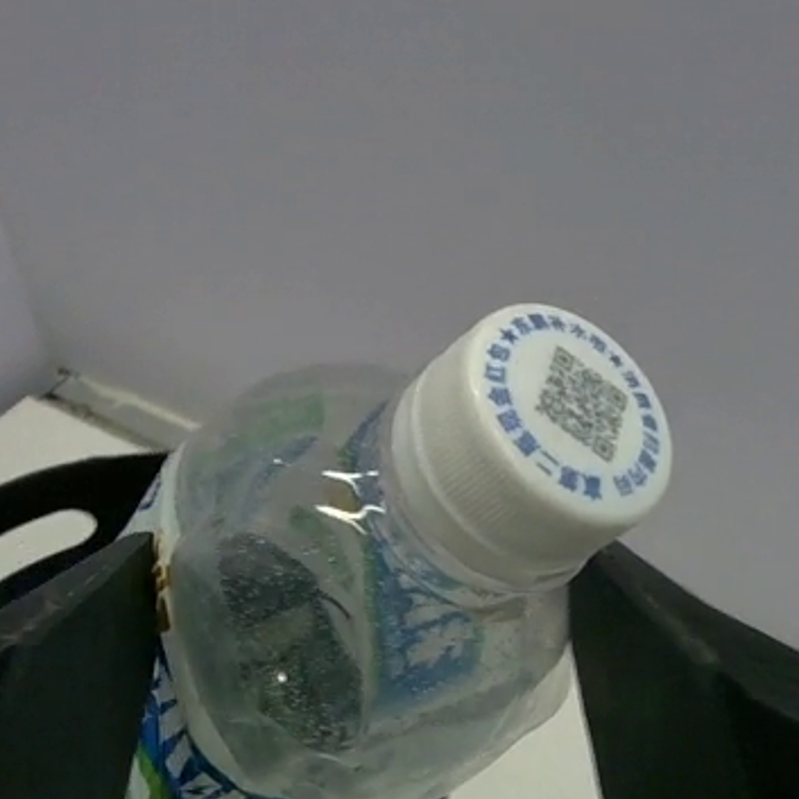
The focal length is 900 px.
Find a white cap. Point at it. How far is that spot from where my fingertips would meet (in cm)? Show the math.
Where the fingertips would meet: pixel (364, 550), depth ≈ 14.9 cm
White cap: pixel (530, 433), depth ≈ 10.5 cm
Ahead = object depth − fingertip depth = 10.5 − 14.9 = -4.4 cm
Right of the fingertips ≈ 2.1 cm
Down from the fingertips ≈ -1.9 cm
Total distance = √(ahead² + right² + down²) = √((-4.4)² + 2.1² + (-1.9)²) = 5.2 cm
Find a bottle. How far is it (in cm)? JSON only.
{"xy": [374, 535], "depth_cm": 12.4}
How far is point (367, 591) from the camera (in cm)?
12.5
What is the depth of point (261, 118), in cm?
45.8
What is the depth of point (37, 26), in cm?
49.6
